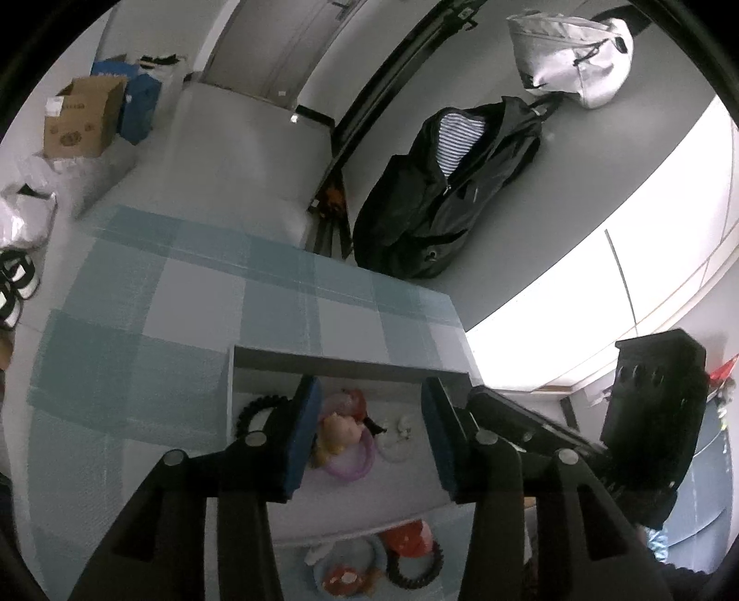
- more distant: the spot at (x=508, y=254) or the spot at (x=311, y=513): spot at (x=508, y=254)
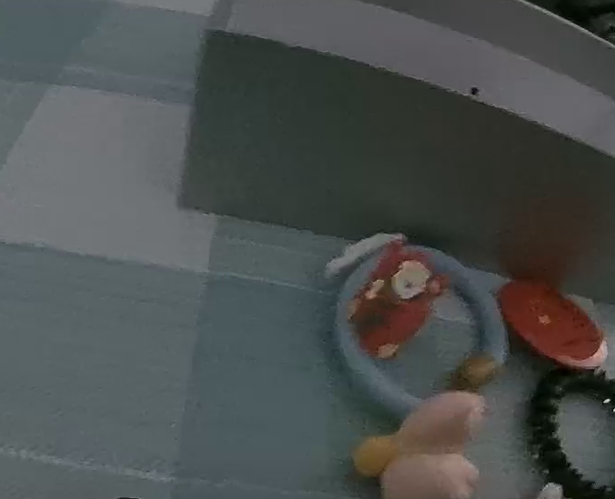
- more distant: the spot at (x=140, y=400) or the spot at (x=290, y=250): spot at (x=290, y=250)
